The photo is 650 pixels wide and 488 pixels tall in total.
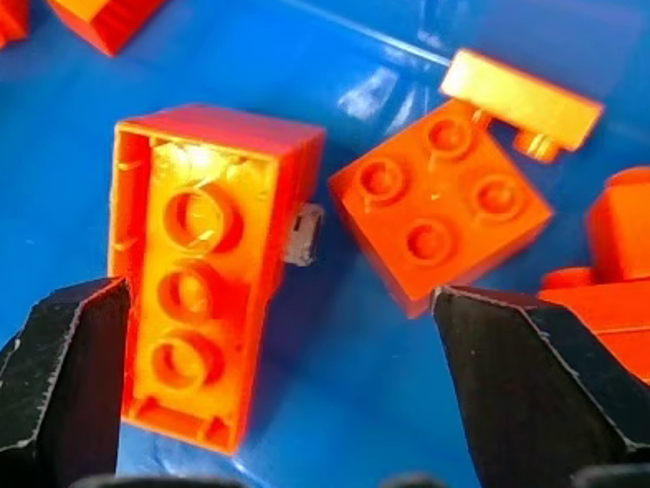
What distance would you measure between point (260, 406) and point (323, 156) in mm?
60

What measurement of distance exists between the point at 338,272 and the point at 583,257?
0.166 ft

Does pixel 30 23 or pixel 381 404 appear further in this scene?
pixel 30 23

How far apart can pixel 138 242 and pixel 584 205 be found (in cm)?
9.4

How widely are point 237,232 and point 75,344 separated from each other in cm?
5.4

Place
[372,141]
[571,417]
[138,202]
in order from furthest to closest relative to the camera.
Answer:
[372,141]
[138,202]
[571,417]

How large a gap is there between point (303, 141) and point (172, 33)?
0.067 meters

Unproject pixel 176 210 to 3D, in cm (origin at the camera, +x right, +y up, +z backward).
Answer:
(-2.9, 0.6, -12.4)

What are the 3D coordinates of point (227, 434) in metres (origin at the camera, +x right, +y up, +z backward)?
(-0.020, -0.039, -0.132)

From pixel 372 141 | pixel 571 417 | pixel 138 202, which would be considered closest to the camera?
pixel 571 417

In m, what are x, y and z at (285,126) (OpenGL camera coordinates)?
(-0.009, 0.026, -0.145)

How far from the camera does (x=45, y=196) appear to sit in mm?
164

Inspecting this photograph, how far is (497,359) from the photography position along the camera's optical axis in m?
0.099

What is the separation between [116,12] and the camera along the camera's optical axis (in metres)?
0.165

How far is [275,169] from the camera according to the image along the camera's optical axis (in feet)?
0.382

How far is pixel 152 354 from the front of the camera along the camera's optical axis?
0.411 feet

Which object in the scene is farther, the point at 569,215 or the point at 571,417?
the point at 569,215

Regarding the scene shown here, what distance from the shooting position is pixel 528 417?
0.274 ft

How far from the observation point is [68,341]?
0.231 feet

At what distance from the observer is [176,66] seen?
0.172 m

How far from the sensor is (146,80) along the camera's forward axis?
0.172 meters
